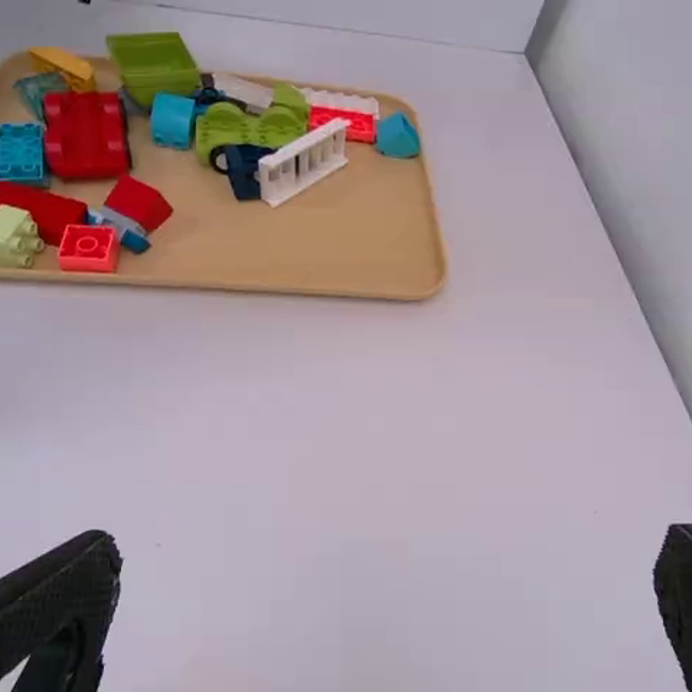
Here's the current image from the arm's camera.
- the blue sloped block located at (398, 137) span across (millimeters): 39
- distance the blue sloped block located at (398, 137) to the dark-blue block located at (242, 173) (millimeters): 163
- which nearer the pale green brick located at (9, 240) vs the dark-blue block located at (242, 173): pale green brick
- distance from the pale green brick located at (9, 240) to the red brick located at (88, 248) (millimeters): 47
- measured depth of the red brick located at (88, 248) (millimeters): 395
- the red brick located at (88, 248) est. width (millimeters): 39
